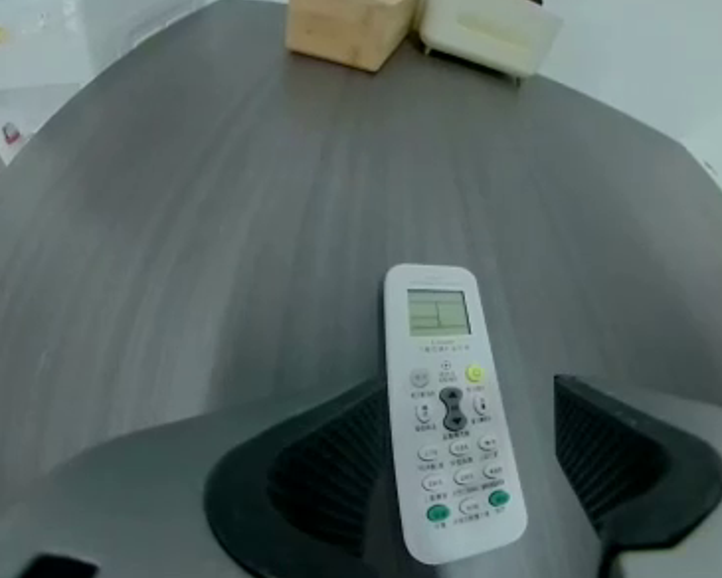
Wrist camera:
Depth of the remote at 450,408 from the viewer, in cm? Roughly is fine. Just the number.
12

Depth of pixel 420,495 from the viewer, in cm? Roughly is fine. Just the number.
10

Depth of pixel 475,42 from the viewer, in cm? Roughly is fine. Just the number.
32

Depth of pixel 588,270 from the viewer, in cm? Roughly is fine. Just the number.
19

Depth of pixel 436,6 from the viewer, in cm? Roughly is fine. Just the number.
29

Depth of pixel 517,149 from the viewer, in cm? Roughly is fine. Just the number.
26

